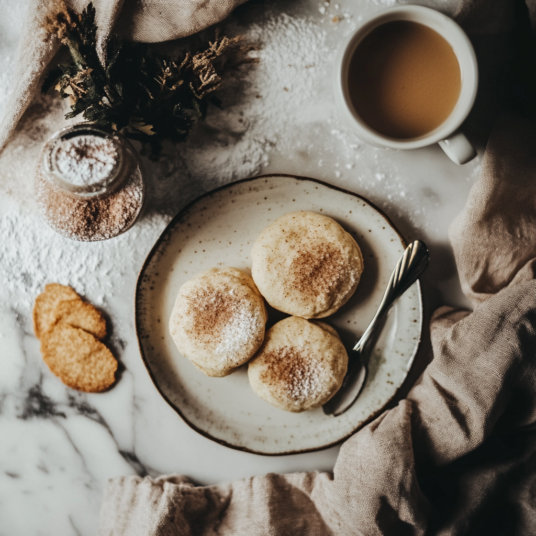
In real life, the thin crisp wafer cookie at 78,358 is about 6 centimeters long.
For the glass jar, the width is 7 centimeters.
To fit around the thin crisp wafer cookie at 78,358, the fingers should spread 4 centimeters.
